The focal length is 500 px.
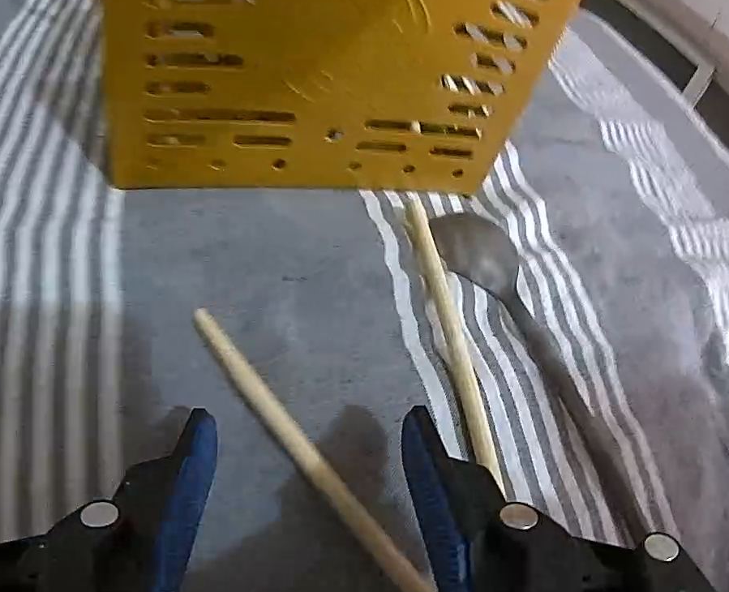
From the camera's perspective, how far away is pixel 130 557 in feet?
0.214

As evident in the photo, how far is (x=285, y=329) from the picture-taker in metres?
0.149

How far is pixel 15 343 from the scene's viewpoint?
0.385 ft

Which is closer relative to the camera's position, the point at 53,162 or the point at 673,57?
the point at 53,162

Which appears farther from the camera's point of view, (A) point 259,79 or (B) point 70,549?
(A) point 259,79

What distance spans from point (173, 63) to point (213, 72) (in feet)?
0.041

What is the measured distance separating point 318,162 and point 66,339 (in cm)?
10.5

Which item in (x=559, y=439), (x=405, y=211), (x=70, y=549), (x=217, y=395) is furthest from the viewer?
(x=405, y=211)

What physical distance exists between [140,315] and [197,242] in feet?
0.109

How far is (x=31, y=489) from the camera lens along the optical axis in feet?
0.325

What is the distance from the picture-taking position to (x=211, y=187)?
0.565 feet

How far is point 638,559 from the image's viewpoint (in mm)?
67

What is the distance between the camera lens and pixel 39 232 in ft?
0.455

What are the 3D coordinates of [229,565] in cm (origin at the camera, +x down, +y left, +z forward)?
(6.7, 3.2, 10.7)

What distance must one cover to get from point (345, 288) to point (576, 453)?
3.80 inches

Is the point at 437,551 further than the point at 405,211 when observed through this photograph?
No

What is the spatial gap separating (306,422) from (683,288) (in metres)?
0.203

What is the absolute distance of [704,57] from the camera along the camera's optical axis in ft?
2.885

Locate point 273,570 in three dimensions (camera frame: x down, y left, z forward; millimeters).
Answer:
(69, 21, 110)

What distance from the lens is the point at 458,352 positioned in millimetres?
157

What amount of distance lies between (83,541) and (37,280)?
0.323 ft

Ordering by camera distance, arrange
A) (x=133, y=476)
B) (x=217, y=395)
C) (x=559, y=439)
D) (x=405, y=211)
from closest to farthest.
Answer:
(x=133, y=476), (x=217, y=395), (x=559, y=439), (x=405, y=211)

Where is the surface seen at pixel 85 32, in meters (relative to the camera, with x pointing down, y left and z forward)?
(-0.141, 0.142, 0.206)
